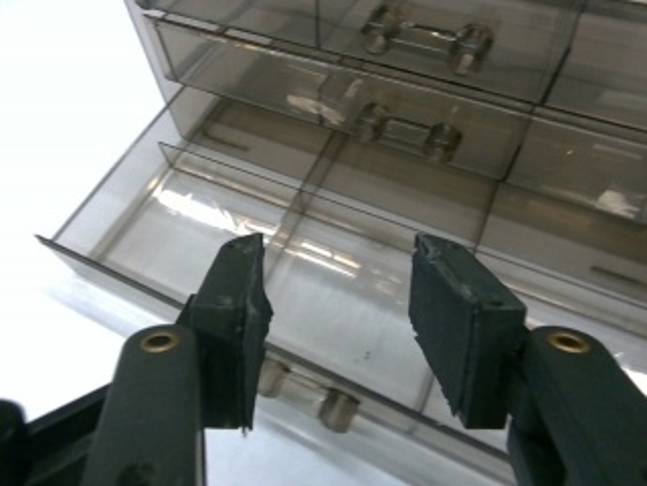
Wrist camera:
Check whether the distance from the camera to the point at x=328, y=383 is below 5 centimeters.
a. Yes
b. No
b
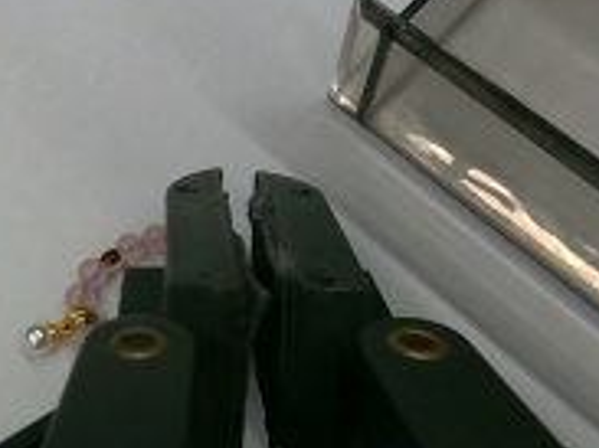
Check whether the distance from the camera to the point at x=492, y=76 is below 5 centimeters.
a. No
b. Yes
a
